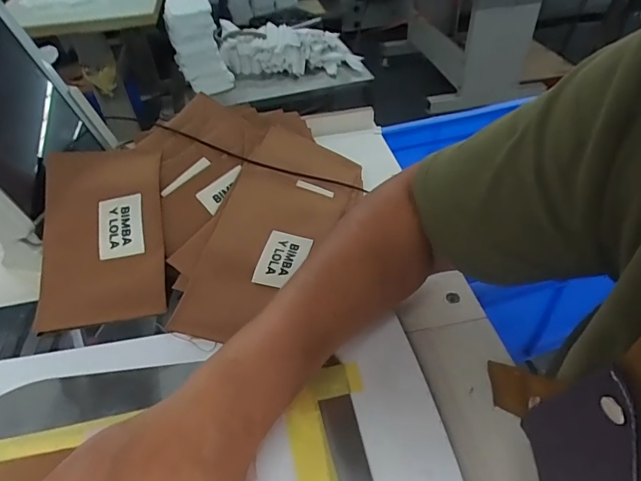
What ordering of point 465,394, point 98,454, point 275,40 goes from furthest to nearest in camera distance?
point 275,40, point 465,394, point 98,454

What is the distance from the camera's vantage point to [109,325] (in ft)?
1.248

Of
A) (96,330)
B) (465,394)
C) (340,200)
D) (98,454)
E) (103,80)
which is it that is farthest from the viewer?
(103,80)

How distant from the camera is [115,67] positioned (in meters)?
1.777

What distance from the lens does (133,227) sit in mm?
420

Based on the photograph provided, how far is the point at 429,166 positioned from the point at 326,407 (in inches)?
7.76

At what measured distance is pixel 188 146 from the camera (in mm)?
467

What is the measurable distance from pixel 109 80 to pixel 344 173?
1677 millimetres

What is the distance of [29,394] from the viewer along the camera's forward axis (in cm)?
34.1

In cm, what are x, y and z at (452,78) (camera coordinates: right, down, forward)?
(62.1, -76.3, 209.8)

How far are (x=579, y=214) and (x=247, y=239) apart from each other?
0.271 m

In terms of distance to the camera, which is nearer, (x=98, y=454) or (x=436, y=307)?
(x=98, y=454)

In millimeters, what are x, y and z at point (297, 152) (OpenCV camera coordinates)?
(-25, -96, 487)

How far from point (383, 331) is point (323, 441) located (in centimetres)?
10.3

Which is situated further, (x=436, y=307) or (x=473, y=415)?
(x=436, y=307)

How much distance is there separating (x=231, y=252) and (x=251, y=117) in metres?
0.184

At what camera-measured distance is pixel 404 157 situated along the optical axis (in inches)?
29.89

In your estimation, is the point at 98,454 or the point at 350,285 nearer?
the point at 98,454

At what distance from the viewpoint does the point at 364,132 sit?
63.7 cm

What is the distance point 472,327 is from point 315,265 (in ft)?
0.526

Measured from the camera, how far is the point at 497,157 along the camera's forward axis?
0.280 meters

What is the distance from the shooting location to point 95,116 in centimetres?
49.6

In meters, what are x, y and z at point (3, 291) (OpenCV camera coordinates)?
(-0.310, 0.050, 0.436)
